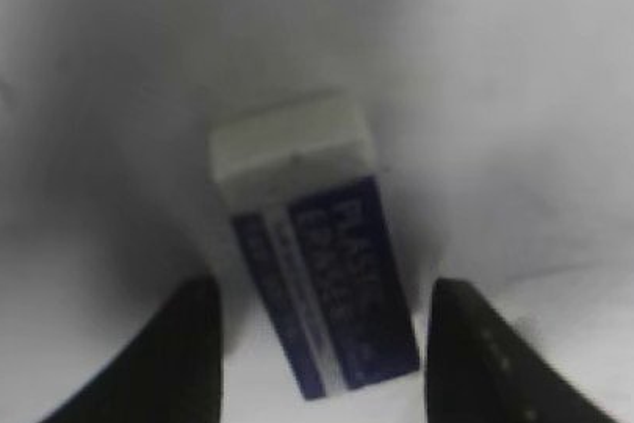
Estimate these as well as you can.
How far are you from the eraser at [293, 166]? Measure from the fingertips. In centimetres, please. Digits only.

3.7

